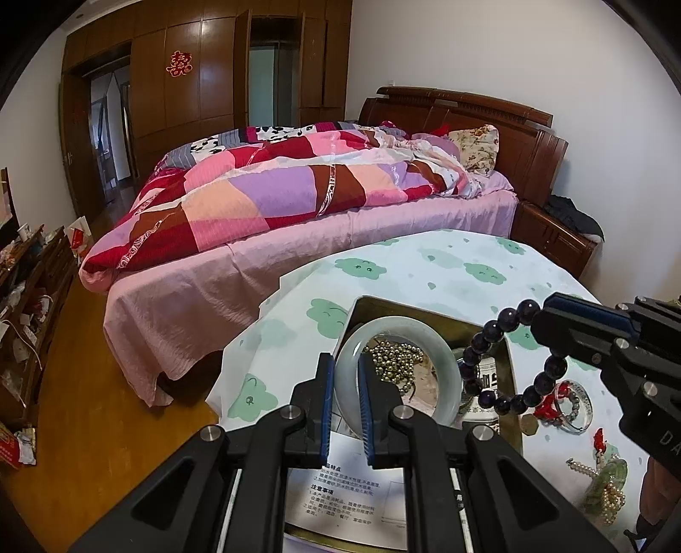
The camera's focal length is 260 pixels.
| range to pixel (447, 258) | 373 millimeters |
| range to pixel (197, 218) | 606 millimeters |
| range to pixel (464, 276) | 344 millimeters |
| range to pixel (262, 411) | 185 millimeters |
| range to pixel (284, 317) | 266 millimeters |
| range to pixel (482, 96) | 1296 millimeters |
